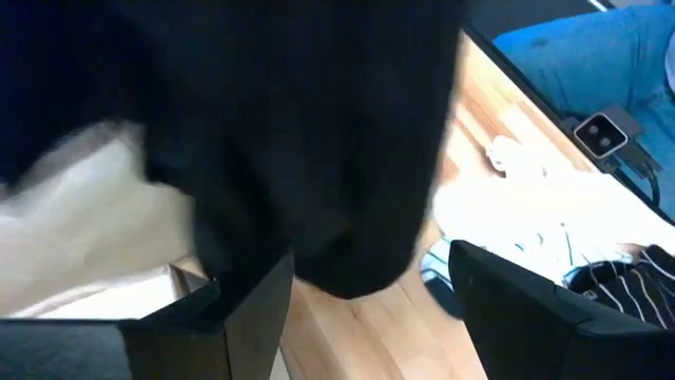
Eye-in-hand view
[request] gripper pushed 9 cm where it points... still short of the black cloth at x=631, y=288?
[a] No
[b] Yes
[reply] b
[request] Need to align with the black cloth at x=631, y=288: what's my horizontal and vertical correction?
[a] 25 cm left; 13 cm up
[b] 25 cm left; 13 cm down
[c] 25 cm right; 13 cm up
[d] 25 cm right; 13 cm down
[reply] d
